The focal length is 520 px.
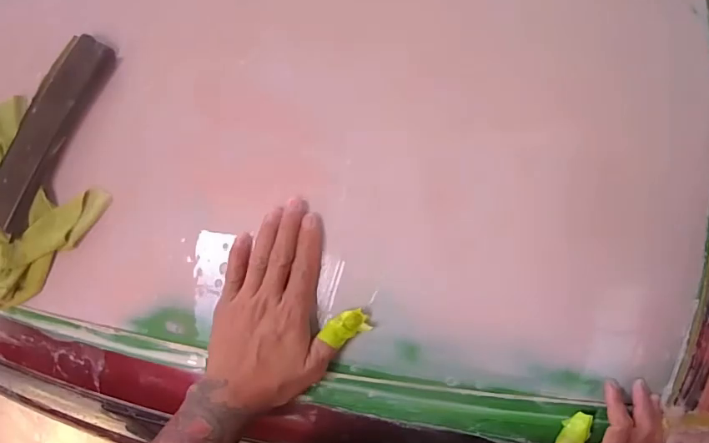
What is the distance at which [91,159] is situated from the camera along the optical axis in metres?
0.484

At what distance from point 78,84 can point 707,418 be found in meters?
0.778

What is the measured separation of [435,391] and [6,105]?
1.886 ft

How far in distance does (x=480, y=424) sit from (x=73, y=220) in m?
0.437

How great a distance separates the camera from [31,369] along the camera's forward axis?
51.8 cm

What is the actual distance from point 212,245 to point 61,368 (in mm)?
250

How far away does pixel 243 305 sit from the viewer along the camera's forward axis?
0.413 meters

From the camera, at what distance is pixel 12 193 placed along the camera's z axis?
0.471m

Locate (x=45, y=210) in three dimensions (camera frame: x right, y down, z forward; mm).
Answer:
(-325, -14, 473)

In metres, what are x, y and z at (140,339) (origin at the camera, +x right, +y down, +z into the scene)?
(-0.210, 0.113, 0.464)

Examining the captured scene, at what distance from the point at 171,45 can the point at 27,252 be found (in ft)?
0.884

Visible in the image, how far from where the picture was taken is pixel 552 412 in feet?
1.372

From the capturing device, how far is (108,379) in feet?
1.569

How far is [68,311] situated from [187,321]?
0.506ft

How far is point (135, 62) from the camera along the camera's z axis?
1.580 feet

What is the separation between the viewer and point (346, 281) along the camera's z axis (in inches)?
16.93

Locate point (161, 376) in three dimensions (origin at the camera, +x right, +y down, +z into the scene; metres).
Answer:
(-0.190, 0.150, 0.463)

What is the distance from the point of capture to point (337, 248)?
43.2cm
